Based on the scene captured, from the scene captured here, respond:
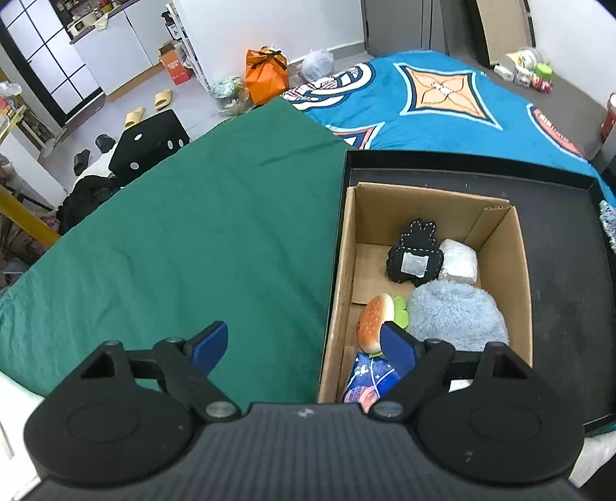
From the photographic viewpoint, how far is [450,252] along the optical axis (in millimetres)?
246

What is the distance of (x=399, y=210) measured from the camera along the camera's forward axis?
0.236 metres

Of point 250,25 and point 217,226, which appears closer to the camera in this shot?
point 217,226

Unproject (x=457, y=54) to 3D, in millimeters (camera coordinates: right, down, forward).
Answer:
(374, -496, 496)

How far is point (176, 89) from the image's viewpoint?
1.460 meters

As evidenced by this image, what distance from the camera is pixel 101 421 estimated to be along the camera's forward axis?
4.5cm

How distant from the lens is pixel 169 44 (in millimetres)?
1284

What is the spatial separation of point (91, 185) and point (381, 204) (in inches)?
44.77

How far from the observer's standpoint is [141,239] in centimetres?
38.4

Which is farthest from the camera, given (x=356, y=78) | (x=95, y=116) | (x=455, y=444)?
(x=95, y=116)

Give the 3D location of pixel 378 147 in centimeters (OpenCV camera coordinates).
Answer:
(10.3, -15.2, 37.1)

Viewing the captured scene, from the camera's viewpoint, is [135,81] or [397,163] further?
[135,81]

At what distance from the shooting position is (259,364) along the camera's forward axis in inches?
10.81

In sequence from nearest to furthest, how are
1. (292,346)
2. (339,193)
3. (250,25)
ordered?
(292,346) → (339,193) → (250,25)

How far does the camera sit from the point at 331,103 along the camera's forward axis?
0.433 metres

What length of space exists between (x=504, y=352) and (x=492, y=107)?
0.484 metres

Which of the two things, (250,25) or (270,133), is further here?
(250,25)

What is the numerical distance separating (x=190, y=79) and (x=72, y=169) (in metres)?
1.015

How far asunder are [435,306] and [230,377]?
0.212 m

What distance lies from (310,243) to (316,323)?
0.092 metres

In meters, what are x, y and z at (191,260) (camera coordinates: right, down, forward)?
(-0.145, 0.005, 0.348)

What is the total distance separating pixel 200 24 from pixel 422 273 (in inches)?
53.28

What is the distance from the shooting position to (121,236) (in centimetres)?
39.6
